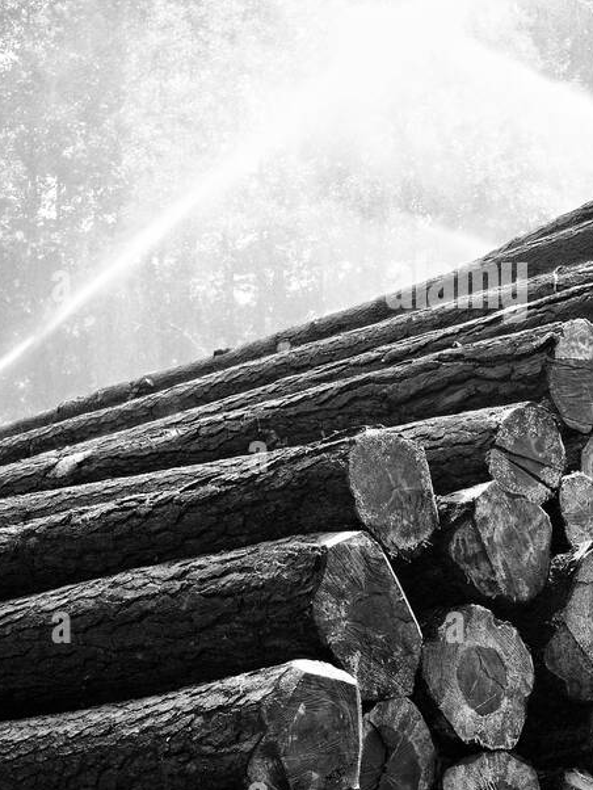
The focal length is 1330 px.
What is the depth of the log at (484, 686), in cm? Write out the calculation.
Endpoints: (477, 604), (477, 747)
Actual size ≈ 34.3 cm
Apparent size = 747 - 604 = 143 px
Distance from the camera = focal length · actual size / apparent size = 1330 · 34.3 / 143 = 319.0 cm
